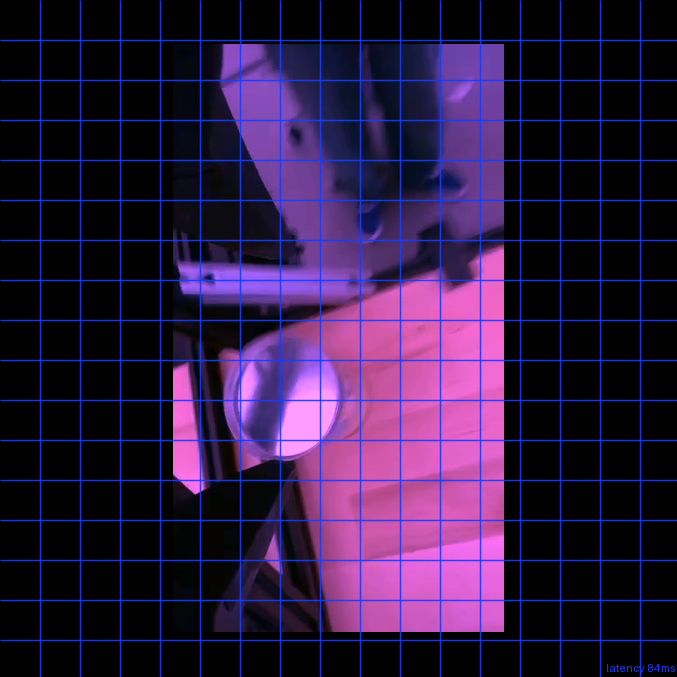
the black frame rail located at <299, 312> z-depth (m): 0.277
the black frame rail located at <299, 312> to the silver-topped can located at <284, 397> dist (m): 0.131
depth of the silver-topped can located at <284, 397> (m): 0.157
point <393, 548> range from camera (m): 0.217
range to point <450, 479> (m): 0.216
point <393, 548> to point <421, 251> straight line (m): 0.233
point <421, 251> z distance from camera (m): 0.256
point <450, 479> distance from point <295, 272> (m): 0.193
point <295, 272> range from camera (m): 0.236
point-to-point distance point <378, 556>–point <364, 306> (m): 0.194
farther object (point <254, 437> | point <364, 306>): point <364, 306>
